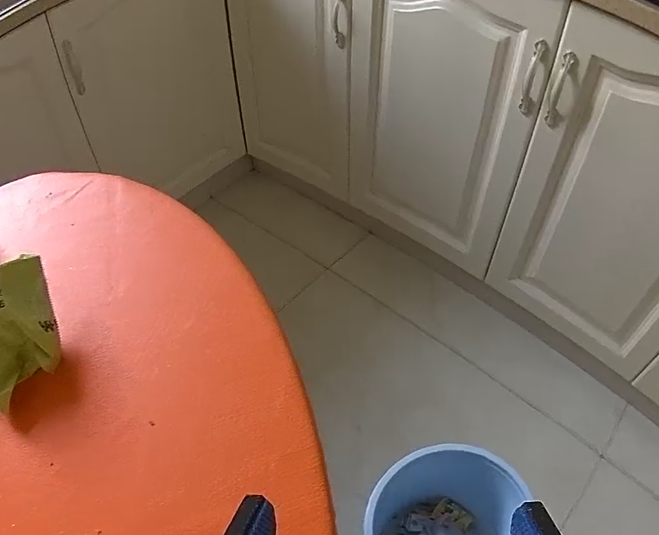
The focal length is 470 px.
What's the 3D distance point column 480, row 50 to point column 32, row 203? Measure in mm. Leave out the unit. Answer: 664
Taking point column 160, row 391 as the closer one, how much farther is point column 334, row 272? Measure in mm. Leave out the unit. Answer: 951
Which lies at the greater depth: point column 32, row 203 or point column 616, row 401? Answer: point column 616, row 401
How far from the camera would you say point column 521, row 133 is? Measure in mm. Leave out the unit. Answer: 724
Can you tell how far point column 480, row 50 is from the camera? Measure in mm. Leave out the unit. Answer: 683
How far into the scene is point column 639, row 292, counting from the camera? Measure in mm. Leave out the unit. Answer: 708
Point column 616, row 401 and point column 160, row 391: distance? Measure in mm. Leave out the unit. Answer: 1015
